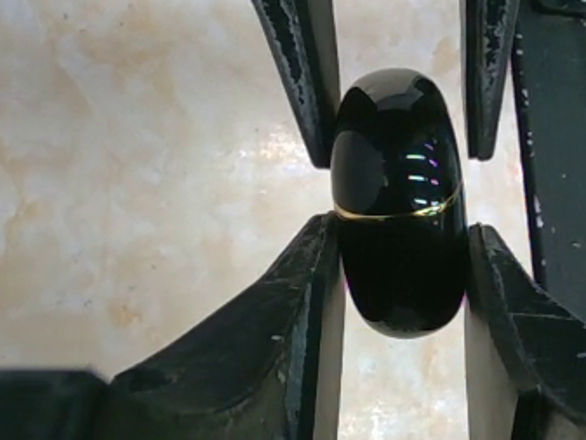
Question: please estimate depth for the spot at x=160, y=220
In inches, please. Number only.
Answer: 14.0

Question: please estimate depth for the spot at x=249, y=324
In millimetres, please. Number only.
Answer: 96

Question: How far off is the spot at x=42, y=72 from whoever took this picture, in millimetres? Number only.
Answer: 356

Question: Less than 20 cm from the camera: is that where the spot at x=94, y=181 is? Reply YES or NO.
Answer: NO

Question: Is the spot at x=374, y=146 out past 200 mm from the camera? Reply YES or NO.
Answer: NO

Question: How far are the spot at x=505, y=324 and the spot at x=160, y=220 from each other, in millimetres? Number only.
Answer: 278

